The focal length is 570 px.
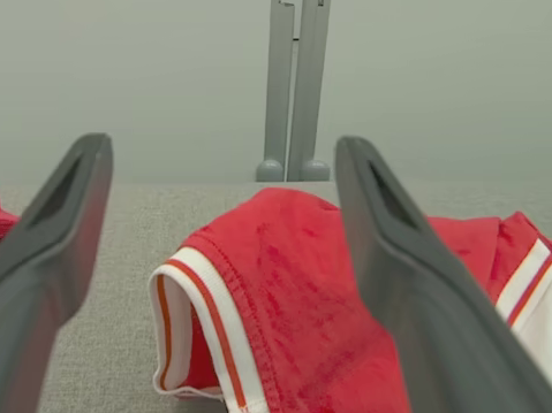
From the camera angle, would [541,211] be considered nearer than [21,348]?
No

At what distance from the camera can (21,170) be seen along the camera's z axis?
0.778 metres

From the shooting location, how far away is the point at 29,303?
0.071 m

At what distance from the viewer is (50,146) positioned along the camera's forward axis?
2.509ft

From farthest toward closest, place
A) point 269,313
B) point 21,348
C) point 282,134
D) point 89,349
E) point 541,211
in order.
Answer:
1. point 282,134
2. point 541,211
3. point 89,349
4. point 269,313
5. point 21,348

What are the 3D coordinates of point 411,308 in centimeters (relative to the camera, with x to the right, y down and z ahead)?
(1.8, 1.3, 8.1)

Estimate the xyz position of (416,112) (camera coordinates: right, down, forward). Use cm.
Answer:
(20.1, -13.8, 83.0)

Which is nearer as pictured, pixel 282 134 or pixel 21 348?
pixel 21 348

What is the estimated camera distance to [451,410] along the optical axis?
69 mm

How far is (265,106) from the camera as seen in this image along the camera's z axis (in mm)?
793

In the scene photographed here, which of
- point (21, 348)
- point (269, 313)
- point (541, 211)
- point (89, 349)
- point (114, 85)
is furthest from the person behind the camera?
point (114, 85)

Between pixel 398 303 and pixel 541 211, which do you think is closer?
pixel 398 303

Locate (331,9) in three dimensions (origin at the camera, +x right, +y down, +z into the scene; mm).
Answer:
(75, -262, 735)

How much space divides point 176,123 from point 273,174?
160 mm

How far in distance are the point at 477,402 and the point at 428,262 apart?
2.0 cm

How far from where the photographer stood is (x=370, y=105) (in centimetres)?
81.5

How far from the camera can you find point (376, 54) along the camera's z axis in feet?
2.549

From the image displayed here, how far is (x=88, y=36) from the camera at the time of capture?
27.51 inches

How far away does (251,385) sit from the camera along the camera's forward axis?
23.8 centimetres

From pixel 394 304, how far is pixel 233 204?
0.376 m

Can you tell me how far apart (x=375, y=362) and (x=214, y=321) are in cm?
7.8

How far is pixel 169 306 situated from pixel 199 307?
2.3cm

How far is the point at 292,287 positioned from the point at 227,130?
583 millimetres
